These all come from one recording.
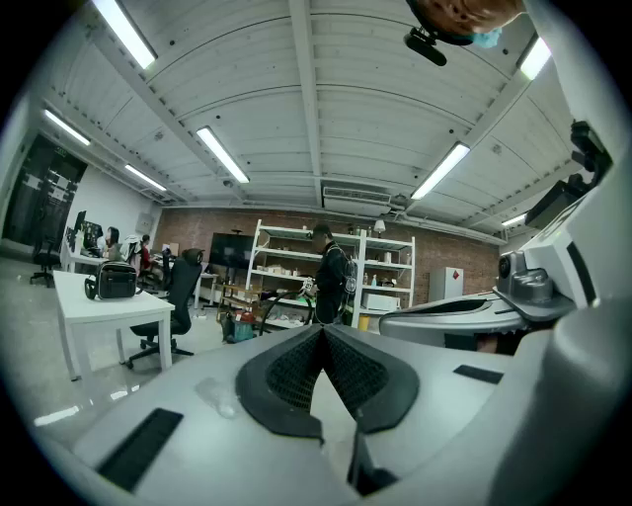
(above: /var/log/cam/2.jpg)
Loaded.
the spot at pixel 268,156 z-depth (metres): 2.15
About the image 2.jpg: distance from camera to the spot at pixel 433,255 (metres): 3.10
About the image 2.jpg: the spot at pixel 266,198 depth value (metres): 3.56
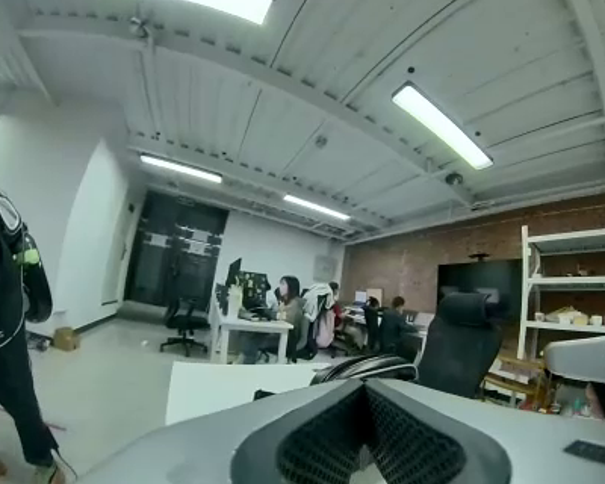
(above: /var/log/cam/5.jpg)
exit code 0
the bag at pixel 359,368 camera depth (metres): 0.31
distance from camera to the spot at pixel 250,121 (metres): 2.64
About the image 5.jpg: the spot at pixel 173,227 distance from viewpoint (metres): 4.34
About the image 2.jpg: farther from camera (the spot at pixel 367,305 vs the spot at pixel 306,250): spot at pixel 306,250
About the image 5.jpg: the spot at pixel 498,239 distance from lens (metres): 2.34
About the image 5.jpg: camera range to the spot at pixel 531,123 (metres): 1.35
